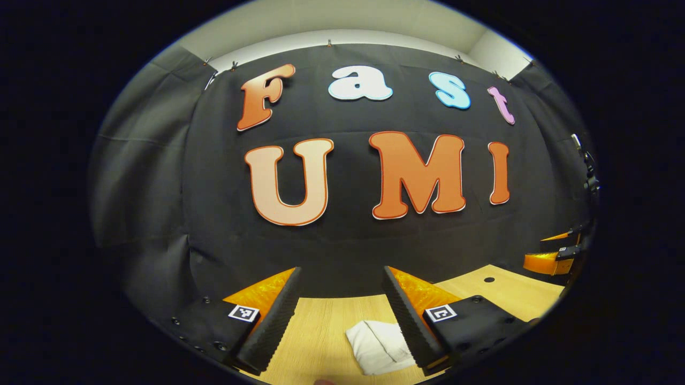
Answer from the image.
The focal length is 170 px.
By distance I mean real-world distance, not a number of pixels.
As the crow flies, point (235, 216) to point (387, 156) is 22.6 inches.
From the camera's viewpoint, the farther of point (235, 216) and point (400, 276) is point (235, 216).
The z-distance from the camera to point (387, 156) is 19.9 inches.
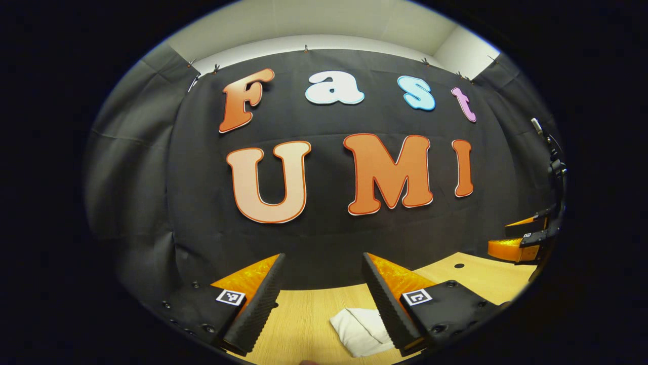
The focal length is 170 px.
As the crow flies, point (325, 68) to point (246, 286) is 32.2 inches.
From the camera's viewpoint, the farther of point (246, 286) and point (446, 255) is point (446, 255).
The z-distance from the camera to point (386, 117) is 21.3 inches.
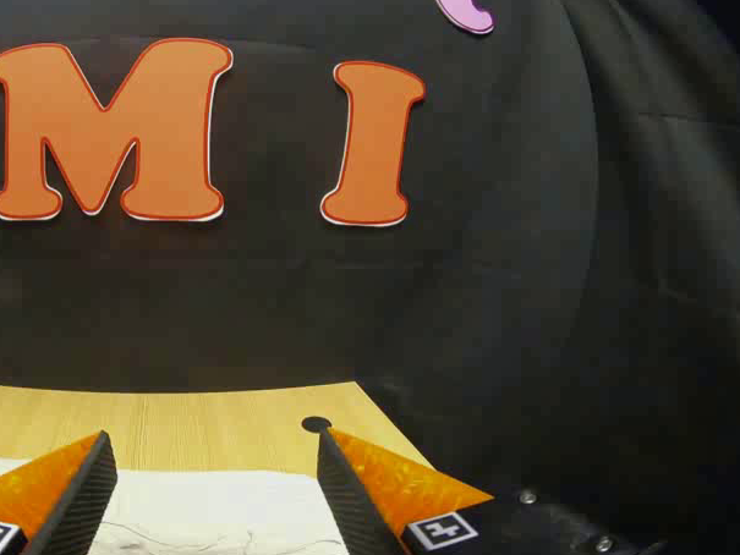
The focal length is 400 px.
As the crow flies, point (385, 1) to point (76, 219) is 25.6 inches.
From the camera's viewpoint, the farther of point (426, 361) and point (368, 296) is point (426, 361).
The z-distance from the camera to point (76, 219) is 17.2 inches.
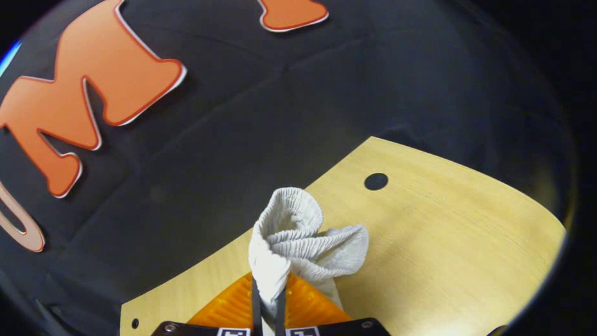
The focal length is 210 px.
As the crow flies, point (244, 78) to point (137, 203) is 12.8 inches.
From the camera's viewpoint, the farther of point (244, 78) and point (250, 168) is point (250, 168).
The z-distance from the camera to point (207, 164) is 13.3 inches.
